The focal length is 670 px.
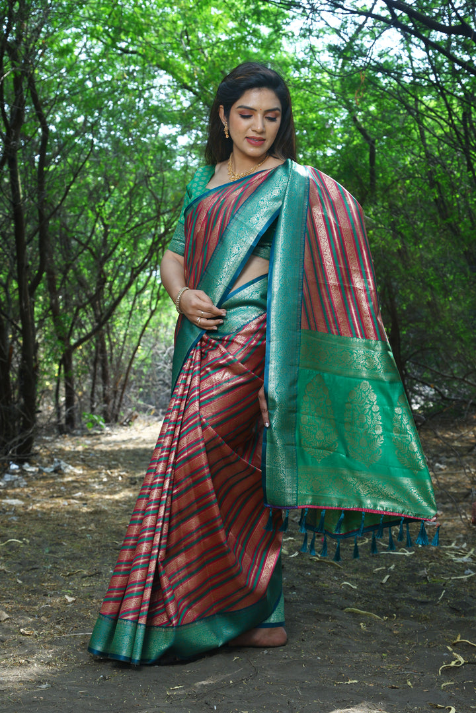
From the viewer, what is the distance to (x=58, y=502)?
184 inches

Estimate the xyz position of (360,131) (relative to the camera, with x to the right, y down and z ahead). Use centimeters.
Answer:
(98, -179, 531)

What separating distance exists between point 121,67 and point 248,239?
5.01 meters

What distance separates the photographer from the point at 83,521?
4.22m

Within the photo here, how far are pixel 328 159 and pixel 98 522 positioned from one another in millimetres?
3425

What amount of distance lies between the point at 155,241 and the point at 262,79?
530 centimetres

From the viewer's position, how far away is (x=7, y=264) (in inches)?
231

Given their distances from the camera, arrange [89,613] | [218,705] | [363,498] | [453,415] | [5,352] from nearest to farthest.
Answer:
[218,705]
[363,498]
[89,613]
[5,352]
[453,415]

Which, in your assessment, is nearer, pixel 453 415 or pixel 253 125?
pixel 253 125

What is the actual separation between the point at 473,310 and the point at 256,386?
2.80 m

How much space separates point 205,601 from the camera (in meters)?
2.27

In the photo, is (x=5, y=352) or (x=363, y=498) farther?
(x=5, y=352)

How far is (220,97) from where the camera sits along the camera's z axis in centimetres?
266

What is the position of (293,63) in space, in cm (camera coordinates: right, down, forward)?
(45, -241, 546)

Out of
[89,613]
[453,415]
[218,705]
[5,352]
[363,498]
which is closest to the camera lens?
[218,705]

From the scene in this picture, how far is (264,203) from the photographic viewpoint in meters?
2.46

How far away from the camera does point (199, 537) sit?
2.27m

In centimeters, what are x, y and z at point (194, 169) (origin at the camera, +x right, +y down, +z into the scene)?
(-51, -217, 774)

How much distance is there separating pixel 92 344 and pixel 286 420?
6.64 metres

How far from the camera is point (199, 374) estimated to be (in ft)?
7.95

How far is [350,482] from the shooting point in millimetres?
2285

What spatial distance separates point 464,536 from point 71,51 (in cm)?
472

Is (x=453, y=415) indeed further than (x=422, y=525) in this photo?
Yes
